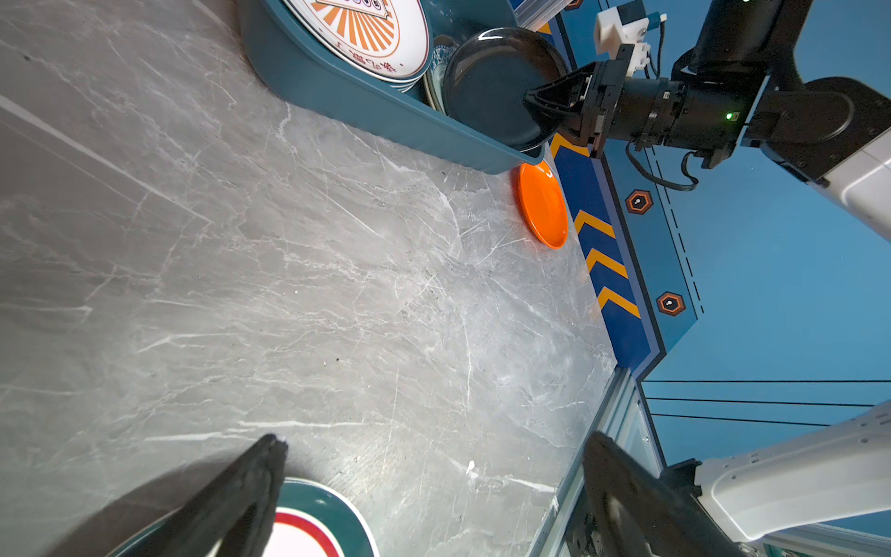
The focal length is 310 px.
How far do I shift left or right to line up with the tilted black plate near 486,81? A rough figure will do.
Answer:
7 centimetres to the right
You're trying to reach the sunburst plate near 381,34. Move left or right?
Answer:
left
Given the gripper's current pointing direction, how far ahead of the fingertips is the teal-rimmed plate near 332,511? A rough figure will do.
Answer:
roughly 5 centimetres
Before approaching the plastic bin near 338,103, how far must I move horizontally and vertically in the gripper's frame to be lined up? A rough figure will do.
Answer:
7 centimetres to the left / 9 centimetres up
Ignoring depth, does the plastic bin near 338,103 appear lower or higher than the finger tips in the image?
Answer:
higher
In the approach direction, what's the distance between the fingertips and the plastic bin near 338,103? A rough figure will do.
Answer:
roughly 21 centimetres
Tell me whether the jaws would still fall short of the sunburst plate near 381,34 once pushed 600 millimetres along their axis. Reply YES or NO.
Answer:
NO
